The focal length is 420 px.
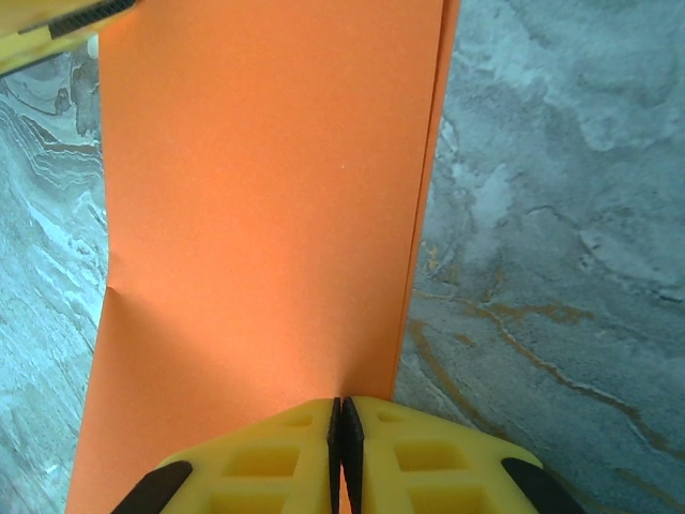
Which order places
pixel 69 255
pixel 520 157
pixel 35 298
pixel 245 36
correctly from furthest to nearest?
pixel 35 298
pixel 69 255
pixel 245 36
pixel 520 157

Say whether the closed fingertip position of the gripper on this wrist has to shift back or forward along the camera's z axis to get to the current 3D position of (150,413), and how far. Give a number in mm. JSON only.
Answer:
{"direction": "forward", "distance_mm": 44}

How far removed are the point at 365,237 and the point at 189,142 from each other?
51 millimetres

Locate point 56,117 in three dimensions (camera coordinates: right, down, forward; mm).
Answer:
(-90, -44, 129)

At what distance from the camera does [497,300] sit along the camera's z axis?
0.069 metres

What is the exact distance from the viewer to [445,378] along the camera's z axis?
0.256 feet

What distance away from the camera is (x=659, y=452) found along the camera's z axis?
0.062 metres

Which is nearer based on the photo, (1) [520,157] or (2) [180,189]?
(1) [520,157]

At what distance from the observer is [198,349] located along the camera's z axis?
0.377ft

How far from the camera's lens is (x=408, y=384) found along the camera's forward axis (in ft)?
0.272

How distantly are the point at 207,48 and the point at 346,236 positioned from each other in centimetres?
5.1

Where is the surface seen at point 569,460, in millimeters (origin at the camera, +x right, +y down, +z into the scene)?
(38, 34, 69)

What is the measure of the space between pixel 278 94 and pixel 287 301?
4.3cm

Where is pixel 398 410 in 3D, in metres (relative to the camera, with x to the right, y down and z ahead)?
(0.011, 0.030, 0.081)

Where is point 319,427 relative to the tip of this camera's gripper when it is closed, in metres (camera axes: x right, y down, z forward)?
(-0.005, -0.005, -0.019)

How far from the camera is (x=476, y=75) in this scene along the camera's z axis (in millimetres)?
63

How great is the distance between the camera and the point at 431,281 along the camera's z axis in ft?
0.246

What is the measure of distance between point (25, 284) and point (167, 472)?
158 mm

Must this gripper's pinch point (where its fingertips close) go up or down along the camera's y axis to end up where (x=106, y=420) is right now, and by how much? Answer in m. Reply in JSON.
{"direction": "down", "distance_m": 0.025}

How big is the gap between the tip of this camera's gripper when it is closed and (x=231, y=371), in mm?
35

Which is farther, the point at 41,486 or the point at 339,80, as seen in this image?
the point at 41,486

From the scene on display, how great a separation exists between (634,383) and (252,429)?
0.062m

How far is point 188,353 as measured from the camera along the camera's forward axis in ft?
0.387

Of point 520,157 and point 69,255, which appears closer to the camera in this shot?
point 520,157

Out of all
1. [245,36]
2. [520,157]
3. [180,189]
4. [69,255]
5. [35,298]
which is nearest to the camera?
[520,157]

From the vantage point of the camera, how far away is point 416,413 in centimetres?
7.9
